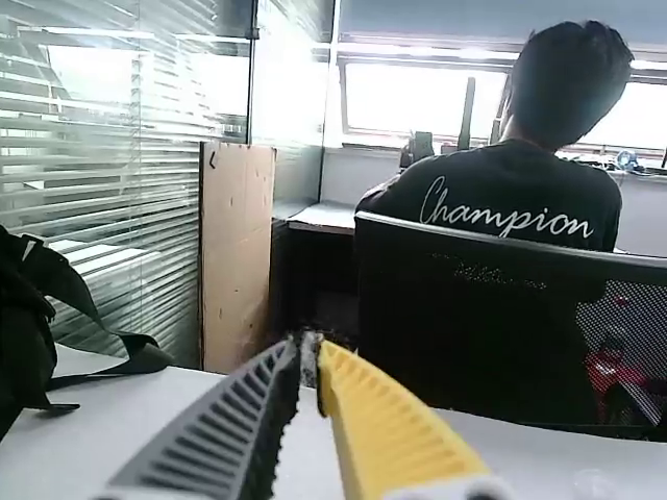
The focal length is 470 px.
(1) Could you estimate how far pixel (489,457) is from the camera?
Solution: 383 millimeters.
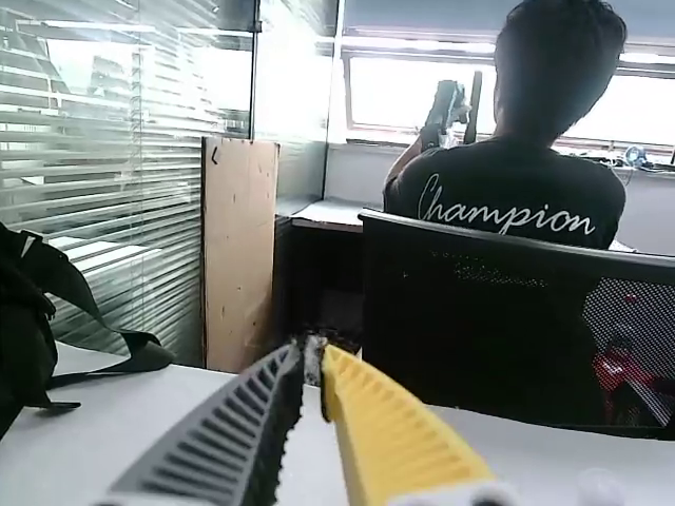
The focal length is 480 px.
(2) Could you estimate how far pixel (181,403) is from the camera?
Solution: 386 millimeters.
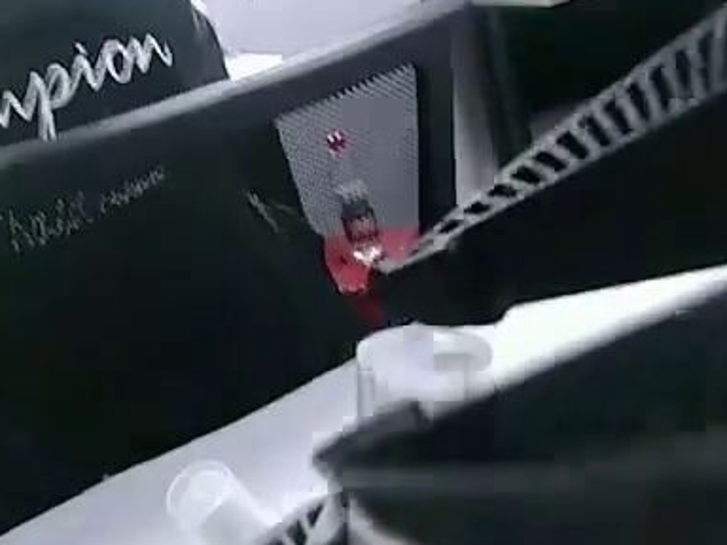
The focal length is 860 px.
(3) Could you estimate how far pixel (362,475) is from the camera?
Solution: 78 millimeters.
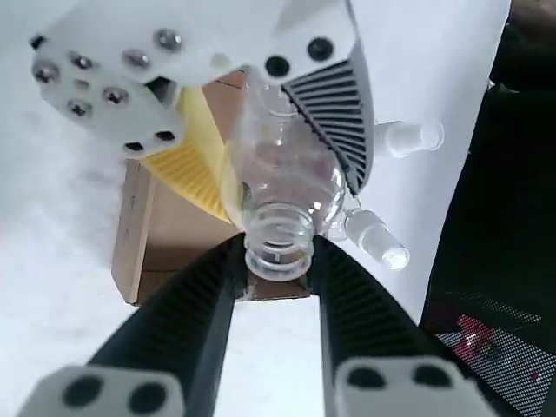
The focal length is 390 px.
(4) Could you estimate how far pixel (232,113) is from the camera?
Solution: 325 millimeters.
